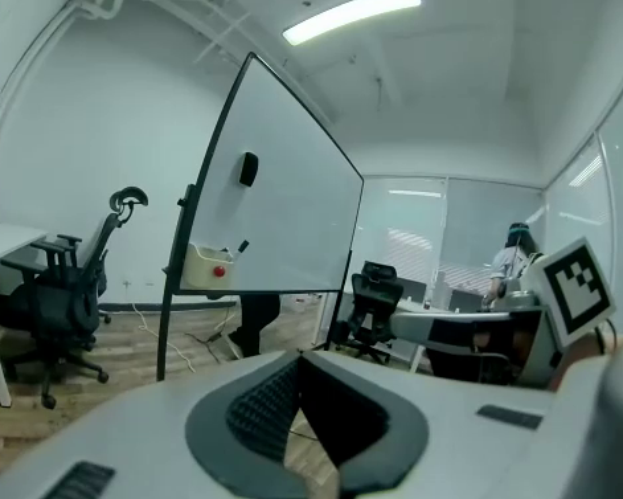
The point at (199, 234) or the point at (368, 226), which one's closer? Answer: The point at (199, 234).
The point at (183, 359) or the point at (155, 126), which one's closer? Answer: The point at (183, 359).
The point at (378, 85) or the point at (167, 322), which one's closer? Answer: The point at (167, 322).
